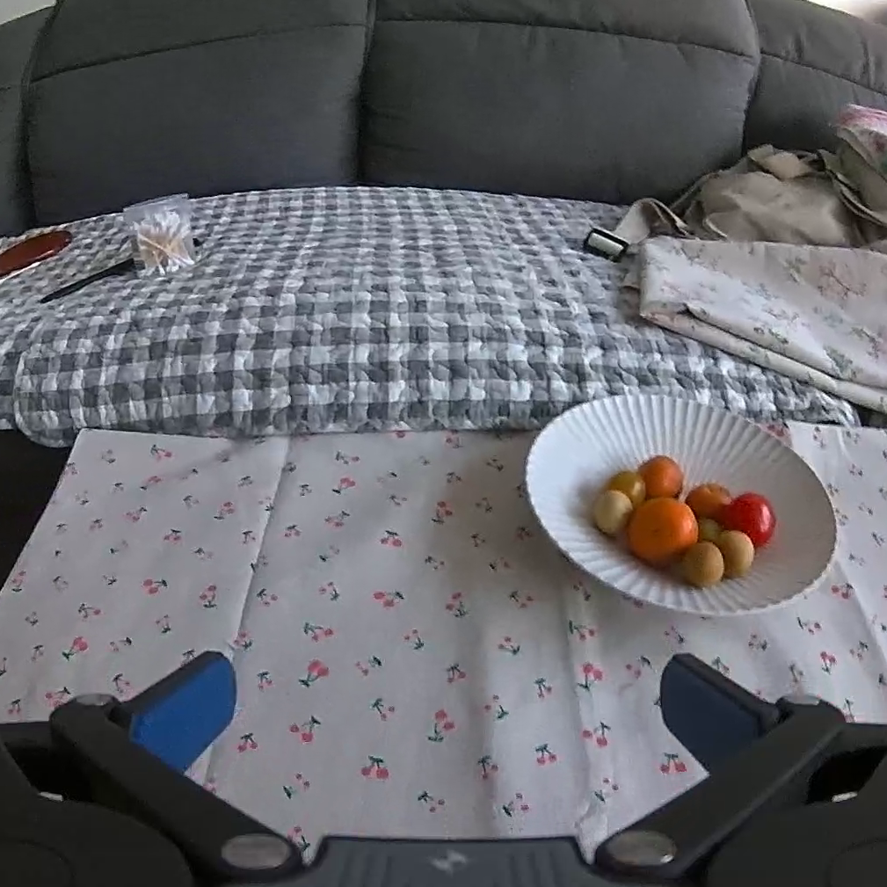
The estimated distance from the red tomato @ (x=748, y=516) to the cherry-print cloth @ (x=413, y=599) is 21.7 centimeters.
Out of the grey sofa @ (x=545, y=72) and the orange mandarin, closest to the camera is the orange mandarin.
In this image, the depth of the white ribbed bowl is roughly 42.5 centimeters.
A grasp on the orange mandarin requires a jaw opening of about 4.4 centimeters.
Of the cherry-print cloth and the checked blanket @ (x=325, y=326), the one with the larger depth is the checked blanket.
